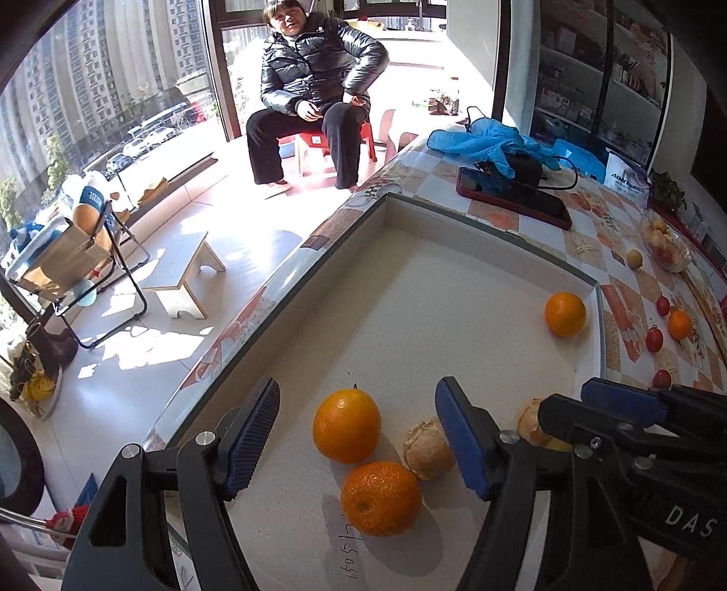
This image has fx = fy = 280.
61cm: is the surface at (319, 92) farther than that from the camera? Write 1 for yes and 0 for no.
1
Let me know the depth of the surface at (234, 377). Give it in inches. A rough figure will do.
5in
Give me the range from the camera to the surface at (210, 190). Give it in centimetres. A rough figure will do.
145cm
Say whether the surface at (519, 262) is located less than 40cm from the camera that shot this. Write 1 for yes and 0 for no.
1
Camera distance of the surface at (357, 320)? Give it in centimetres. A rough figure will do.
19cm
